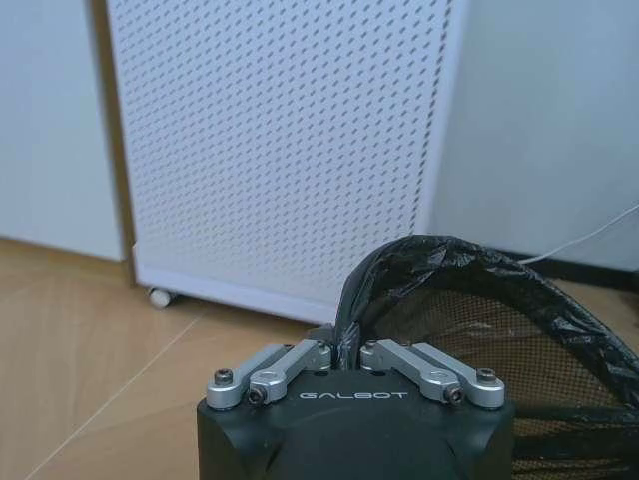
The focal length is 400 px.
Query: Can you tell me which is farther away, the point at column 213, row 363 or the point at column 295, row 86?
Result: point at column 213, row 363
Query: Can you tell me which is farther away, the point at column 549, row 181 or the point at column 156, row 17?
Result: point at column 549, row 181
Query: Can you tell me which is farther away, the point at column 605, row 217 or the point at column 314, row 23?
Result: point at column 605, row 217
Query: quick q: the point at column 583, row 269 under 200 cm from the cam? Yes or no?
Result: yes
Query: How far off is the point at column 314, row 23 from the point at column 156, row 17 (cm)?
Result: 25.6
Query: How far is the point at column 583, row 269 located from the point at column 213, row 363 (cm)?
Result: 97.9
Query: how far is the point at column 549, row 181 from the point at column 295, row 86 in real life
In cm, please.
Result: 75.6
